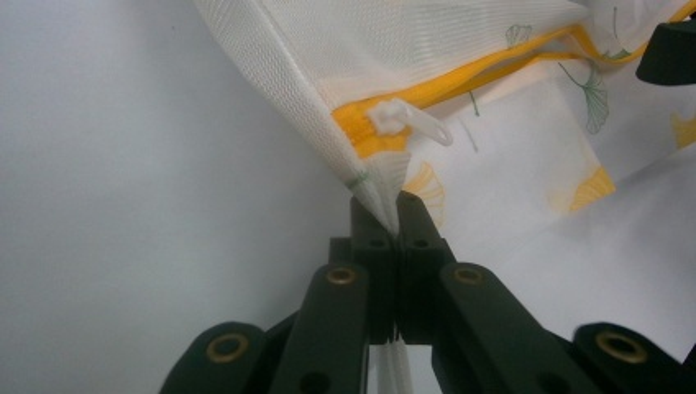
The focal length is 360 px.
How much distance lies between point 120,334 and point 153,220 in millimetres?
37

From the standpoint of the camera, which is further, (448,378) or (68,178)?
(68,178)

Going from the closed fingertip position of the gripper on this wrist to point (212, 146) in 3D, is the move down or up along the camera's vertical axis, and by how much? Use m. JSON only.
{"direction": "up", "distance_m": 0.026}

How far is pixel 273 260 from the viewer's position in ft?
0.44

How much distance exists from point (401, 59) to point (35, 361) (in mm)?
158

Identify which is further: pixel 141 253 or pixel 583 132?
pixel 583 132

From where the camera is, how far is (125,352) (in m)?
0.11

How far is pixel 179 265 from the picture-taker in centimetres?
12.2

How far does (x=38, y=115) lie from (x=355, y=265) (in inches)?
4.44

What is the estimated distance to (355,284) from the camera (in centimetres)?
7.0

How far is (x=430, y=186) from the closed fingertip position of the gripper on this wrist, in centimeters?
5.9

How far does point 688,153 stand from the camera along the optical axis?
0.27 meters

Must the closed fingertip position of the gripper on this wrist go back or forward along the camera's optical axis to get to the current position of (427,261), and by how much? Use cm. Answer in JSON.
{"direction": "back", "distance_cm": 3.6}

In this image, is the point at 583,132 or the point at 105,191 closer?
the point at 105,191

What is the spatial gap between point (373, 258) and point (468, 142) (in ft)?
0.39

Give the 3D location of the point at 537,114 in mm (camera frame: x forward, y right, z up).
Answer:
(200, 107, 47)

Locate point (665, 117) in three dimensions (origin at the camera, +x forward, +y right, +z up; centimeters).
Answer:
(24.7, 22.1, 5.6)

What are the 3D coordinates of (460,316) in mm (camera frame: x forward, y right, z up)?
(61, 19, -20)

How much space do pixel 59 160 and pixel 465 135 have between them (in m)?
0.17

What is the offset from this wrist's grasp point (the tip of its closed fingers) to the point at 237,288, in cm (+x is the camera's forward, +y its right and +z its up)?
(1.5, -5.0, -2.5)

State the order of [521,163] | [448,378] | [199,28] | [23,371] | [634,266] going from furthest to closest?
[634,266] > [521,163] > [199,28] > [23,371] > [448,378]

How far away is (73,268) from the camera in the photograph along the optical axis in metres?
0.11

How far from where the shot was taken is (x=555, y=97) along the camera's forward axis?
0.681 feet

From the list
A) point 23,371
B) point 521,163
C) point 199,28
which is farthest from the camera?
point 521,163

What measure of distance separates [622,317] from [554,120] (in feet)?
0.43

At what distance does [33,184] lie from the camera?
108mm

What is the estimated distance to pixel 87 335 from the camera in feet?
0.35
